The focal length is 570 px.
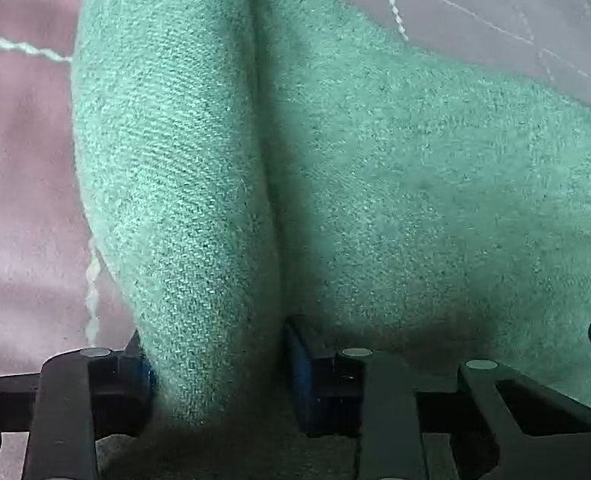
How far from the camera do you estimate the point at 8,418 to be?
8.9 cm

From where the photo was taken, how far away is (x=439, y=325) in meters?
0.182

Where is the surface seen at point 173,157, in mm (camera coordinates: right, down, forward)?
(-29, -20, 132)

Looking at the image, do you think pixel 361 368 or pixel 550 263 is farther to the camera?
pixel 550 263

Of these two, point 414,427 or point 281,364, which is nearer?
point 414,427

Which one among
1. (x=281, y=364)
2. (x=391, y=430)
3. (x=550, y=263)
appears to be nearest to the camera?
(x=391, y=430)

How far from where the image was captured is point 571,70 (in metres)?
0.454

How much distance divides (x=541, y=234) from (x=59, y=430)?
20.1cm

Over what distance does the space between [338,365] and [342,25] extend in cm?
16.8

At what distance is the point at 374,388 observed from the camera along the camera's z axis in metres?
0.095

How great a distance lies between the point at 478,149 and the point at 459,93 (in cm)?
2.8

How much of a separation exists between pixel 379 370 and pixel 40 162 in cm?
12.7

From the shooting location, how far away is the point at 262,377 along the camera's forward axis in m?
0.131

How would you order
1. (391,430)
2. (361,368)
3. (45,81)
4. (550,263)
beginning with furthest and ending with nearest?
(550,263)
(45,81)
(361,368)
(391,430)

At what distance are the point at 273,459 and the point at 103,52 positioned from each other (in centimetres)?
12.0

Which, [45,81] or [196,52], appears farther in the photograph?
[45,81]

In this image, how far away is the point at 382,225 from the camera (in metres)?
0.189

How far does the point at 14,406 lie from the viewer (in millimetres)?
89

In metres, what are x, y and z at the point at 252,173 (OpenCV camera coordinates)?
(-0.011, -0.017, 0.143)

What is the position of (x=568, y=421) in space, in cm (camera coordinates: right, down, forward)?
(4.6, 3.0, 8.3)

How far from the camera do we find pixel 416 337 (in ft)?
0.581

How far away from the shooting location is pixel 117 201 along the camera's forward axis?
130 mm

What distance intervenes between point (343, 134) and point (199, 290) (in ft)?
0.335
